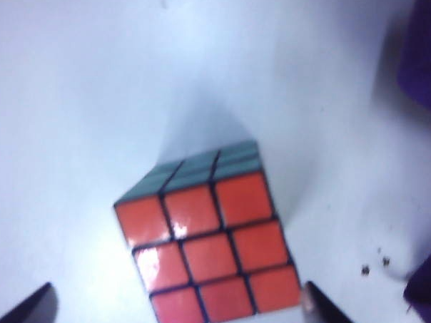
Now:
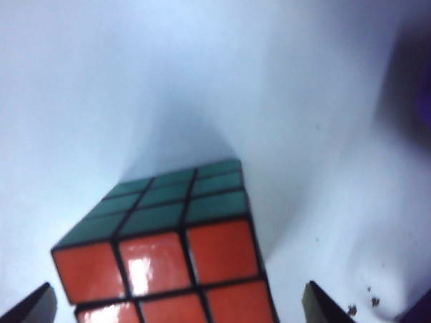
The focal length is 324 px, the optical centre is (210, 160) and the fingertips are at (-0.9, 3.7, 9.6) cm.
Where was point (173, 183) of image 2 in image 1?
[201, 160]
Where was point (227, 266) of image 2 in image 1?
[247, 210]
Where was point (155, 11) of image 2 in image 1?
[182, 22]
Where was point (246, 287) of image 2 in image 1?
[263, 227]
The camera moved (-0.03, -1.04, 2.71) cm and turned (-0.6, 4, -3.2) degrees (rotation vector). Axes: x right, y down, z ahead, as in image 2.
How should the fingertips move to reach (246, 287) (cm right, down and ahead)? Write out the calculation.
Same point in image 1: (263, 227)
Lens distortion: small
Without the rotation = (263, 227) rotated by (0.6, -4, 3.2) degrees = (236, 225)
Parallax in y = 225 - 287 = -62 px
Pixels from centre = 225 - 160 = 65 px
Depth = (focal length * move down - pixels from centre * move ahead) / parallax = (324 * (-1.04) - 65 * 2.71) / (-62) = (-336.96 - 176.15) / (-62) = -513.11 / (-62) = 8.3 cm
Right of the camera = (x - centre x) * depth / focal length = (246 - 210) * 8.3 / 324 = 0.9 cm
Down from the camera = (y - centre y) * depth / focal length = (287 - 160) * 8.3 / 324 = 3.3 cm
Offset = (right, down, depth) - fingertips = (0.9, 3.3, 8.3) - (-0.9, 3.7, 9.6) = (1.8, -0.4, -1.3) cm
Between the fingers? maybe
